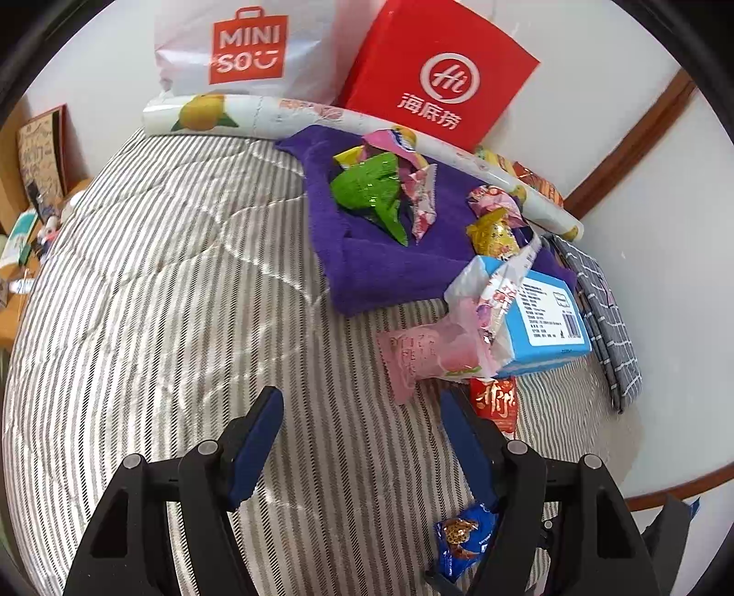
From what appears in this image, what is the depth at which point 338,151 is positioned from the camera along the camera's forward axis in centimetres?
28.6

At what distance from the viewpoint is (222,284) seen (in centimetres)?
17.5

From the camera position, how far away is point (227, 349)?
0.156 meters

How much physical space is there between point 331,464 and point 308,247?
0.162 metres

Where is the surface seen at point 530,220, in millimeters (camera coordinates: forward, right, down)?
(468, 337, -197)

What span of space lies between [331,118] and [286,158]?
0.072 metres

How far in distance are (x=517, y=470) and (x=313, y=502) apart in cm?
11.3

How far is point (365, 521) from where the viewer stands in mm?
132

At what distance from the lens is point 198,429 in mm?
126

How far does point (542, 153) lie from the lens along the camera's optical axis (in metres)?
0.484

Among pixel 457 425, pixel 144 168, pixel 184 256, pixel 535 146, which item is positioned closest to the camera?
pixel 457 425

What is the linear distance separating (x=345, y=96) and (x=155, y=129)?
10.17 inches

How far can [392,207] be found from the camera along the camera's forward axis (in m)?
0.238

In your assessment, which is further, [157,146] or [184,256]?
[157,146]

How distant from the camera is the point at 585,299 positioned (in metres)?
0.364

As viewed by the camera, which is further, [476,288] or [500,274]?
[476,288]

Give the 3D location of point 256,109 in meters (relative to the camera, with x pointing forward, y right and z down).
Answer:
(0.236, -0.118, -0.234)

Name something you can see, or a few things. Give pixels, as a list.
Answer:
- white plastic bag (239, 50)
- red paper bag (440, 74)
